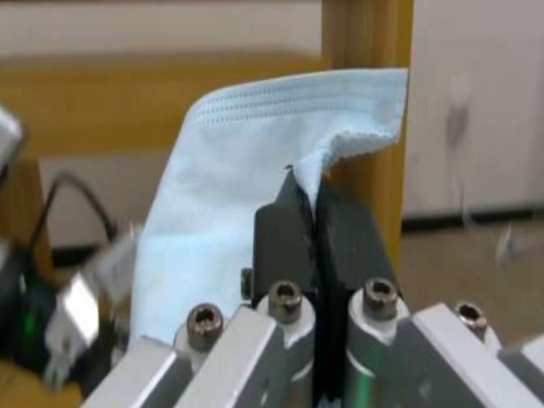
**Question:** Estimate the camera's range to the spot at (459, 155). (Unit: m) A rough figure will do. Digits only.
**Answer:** 1.62

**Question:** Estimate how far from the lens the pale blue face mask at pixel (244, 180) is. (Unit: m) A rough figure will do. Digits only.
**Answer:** 0.14

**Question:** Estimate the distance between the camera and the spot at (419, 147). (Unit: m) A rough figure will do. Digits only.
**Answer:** 1.60

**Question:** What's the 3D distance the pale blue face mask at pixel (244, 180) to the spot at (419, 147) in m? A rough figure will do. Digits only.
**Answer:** 1.59

